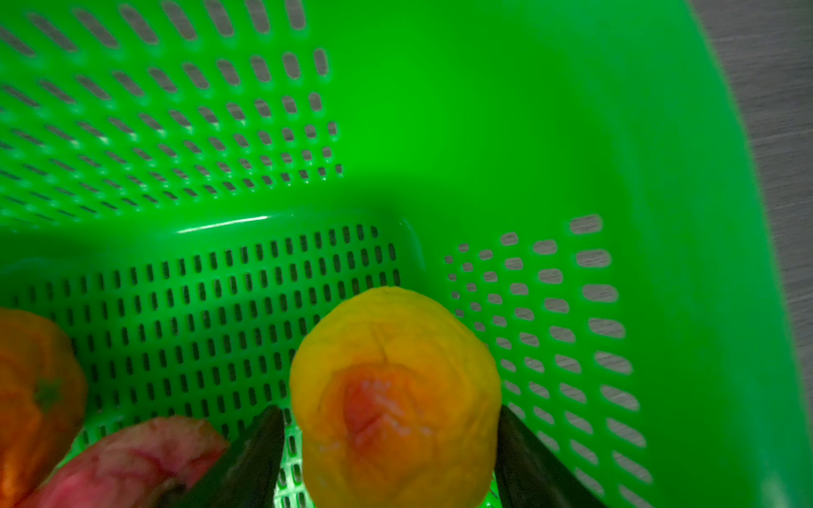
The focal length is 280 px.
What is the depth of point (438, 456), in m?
0.070
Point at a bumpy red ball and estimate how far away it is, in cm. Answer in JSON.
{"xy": [131, 457], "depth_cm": 8.0}
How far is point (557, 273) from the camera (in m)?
0.077
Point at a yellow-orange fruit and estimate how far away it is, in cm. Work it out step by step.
Location: (396, 387)
Edge pixels: (292, 397), (500, 397)
Size in the image = 500 - 292 = 208 px
Real size: about 5.9 cm
Distance = focal length * real size / size in the image = 280 * 5.9 / 208 = 7.9 cm
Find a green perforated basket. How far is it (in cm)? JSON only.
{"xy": [659, 131], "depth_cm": 4.8}
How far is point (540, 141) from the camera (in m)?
0.063
